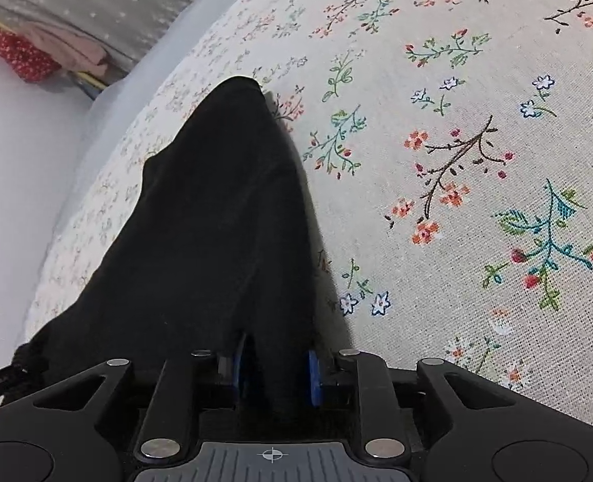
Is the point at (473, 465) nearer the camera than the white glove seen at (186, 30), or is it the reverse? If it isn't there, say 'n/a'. n/a
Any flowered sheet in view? Yes.
